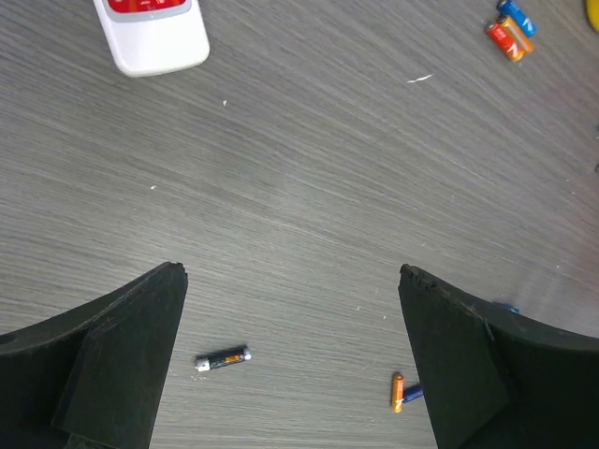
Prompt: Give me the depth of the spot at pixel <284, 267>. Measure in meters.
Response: 0.292 meters

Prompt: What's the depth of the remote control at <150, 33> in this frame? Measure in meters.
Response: 0.201 meters

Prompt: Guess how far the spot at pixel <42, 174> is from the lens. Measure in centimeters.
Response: 21.3 centimeters

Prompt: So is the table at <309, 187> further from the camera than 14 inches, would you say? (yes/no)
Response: no

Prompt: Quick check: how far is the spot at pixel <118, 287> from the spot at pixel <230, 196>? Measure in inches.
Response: 3.8 inches

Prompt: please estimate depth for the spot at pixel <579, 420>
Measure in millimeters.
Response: 61 millimeters

